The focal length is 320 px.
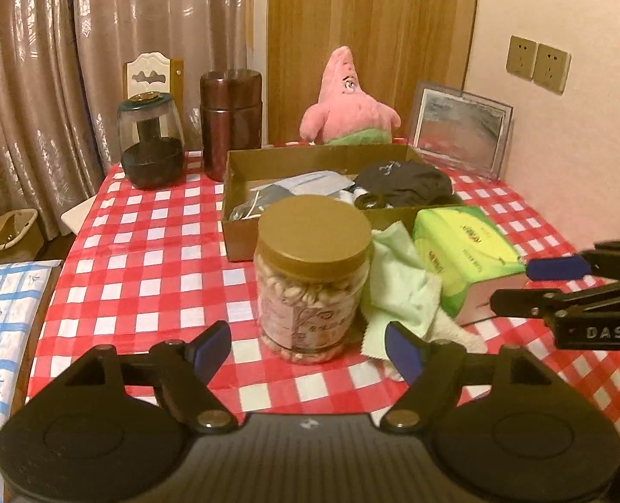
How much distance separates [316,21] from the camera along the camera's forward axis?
1.740 feet

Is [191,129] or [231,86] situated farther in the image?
[191,129]

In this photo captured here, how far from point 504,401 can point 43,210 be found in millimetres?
2039

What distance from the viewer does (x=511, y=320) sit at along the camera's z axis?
1.120 ft

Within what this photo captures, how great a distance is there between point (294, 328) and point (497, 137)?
592mm

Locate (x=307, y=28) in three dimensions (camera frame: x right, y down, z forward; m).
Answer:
(-0.005, -0.450, 0.537)

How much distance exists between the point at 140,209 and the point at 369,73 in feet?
1.805

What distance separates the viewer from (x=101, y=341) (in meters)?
0.293

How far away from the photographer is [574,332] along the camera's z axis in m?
0.117

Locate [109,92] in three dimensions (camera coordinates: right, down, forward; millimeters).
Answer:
(-934, -739, 1148)

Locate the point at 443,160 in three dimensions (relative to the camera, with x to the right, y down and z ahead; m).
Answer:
(0.288, -0.196, 0.636)

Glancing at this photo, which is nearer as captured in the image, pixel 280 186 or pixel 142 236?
pixel 280 186

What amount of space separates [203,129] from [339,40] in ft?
1.116

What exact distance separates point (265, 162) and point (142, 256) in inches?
10.43

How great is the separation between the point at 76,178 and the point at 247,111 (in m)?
1.424

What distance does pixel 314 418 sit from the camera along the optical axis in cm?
6.1

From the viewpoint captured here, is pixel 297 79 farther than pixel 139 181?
Yes

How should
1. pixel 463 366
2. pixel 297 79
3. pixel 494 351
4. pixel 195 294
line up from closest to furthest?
pixel 463 366
pixel 494 351
pixel 195 294
pixel 297 79

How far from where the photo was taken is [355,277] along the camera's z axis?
253 millimetres

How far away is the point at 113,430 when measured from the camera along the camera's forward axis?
1.93 inches

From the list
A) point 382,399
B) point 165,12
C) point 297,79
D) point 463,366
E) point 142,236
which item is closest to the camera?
point 463,366

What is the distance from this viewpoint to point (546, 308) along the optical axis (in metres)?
0.149

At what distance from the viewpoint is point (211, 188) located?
54.3cm
